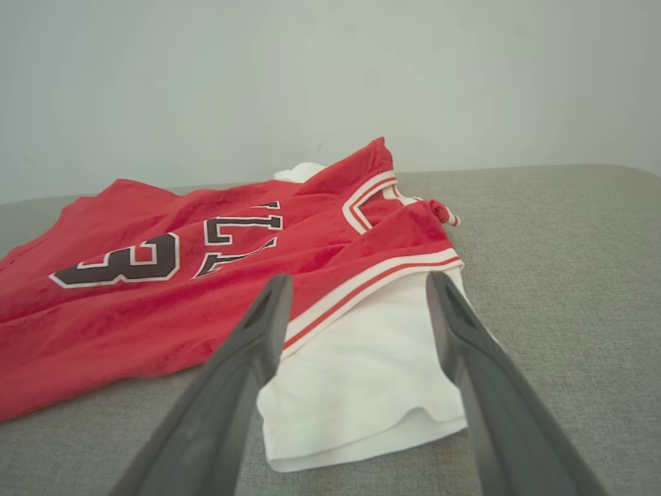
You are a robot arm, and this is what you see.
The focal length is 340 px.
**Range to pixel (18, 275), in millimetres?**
301 mm

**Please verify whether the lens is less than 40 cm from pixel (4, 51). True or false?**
False

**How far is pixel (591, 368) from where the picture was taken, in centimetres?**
16.6 cm

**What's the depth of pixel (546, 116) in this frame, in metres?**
0.546 m

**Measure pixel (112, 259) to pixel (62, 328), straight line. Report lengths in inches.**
2.2 in

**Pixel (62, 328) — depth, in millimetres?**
233 mm

